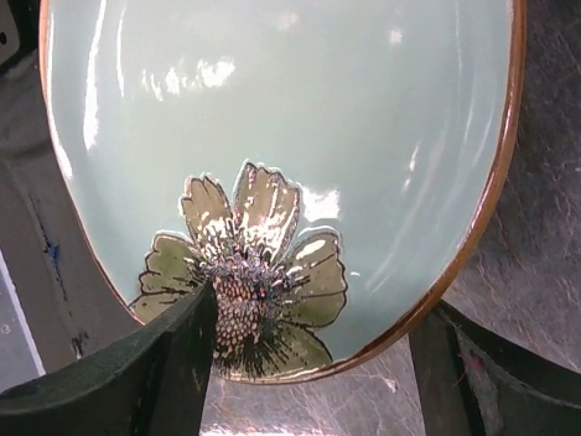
What's nearer the camera in this picture, point column 3, row 212 or point column 441, row 124?
a) point column 3, row 212 b) point column 441, row 124
Answer: b
Estimate, in the real 3D scene, the distance from point column 183, row 420 to point column 393, row 185.
a) 0.21 m b) 0.08 m c) 0.13 m
Answer: b
How much further from the lens than point column 393, row 185 is point column 193, row 120?
a) 0.02 m b) 0.05 m c) 0.01 m
Answer: b
What is the depth value of point column 351, row 207?
a) 0.40 m b) 0.14 m c) 0.08 m d) 0.24 m
Answer: b
what depth is point column 451, row 248 at
a) 0.24 m b) 0.12 m c) 0.93 m d) 0.47 m
Answer: b
Guess how far point column 183, row 420 is from the lens.
a) 0.06 m b) 0.11 m c) 0.08 m d) 0.16 m
Answer: b
How far is point column 193, row 120 located from point column 3, row 212?
a) 0.13 m b) 0.20 m
Answer: b
